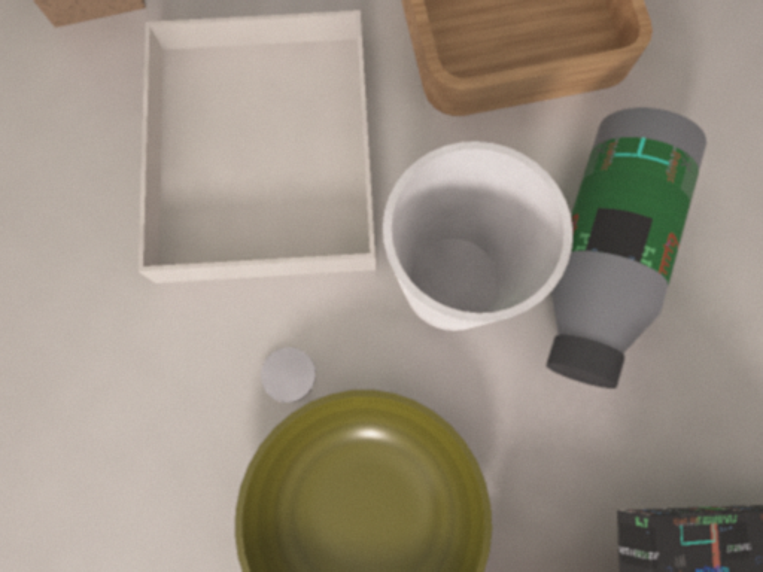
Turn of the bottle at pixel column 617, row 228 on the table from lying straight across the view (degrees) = 70°
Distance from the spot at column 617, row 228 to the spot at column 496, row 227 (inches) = 2 inches
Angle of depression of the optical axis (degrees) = 77°
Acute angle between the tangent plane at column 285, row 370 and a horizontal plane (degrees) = 0°
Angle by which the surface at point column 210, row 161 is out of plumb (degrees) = 90°
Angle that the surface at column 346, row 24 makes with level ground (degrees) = 90°
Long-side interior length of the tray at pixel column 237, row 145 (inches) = 5 inches
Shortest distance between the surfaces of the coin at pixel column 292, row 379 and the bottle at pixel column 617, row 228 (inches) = 4 inches
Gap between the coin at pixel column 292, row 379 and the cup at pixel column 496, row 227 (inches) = 2 inches
